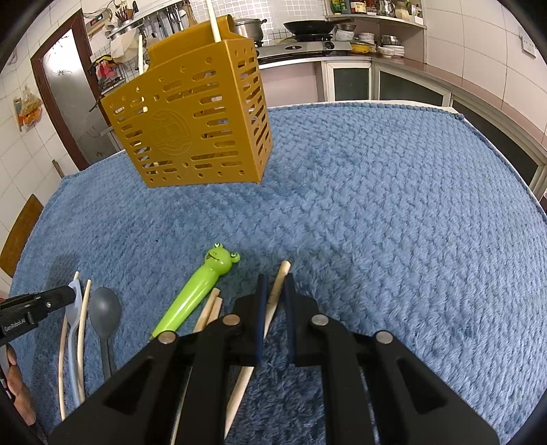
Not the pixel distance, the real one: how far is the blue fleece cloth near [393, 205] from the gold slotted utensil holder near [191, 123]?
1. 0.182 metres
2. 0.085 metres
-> 1. 0.182 metres
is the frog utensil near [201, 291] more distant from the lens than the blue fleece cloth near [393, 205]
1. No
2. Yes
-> 1. No
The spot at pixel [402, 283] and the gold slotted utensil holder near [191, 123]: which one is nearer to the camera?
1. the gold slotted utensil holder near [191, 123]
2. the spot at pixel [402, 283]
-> 2. the spot at pixel [402, 283]
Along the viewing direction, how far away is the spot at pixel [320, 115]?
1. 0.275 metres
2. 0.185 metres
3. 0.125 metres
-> 1. 0.275 metres
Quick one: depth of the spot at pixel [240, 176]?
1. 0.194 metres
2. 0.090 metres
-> 1. 0.194 metres
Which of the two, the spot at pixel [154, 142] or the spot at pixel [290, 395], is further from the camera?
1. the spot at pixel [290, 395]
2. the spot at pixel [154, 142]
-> 2. the spot at pixel [154, 142]
